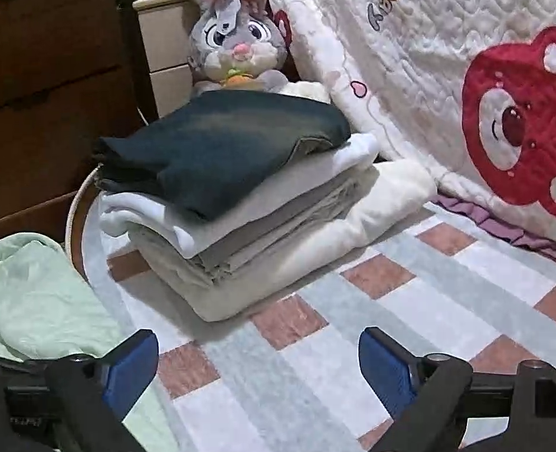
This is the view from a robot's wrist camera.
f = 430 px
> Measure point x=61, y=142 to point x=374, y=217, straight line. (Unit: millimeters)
501 millimeters
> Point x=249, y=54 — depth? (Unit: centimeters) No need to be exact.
78 centimeters
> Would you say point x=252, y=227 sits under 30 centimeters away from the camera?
No
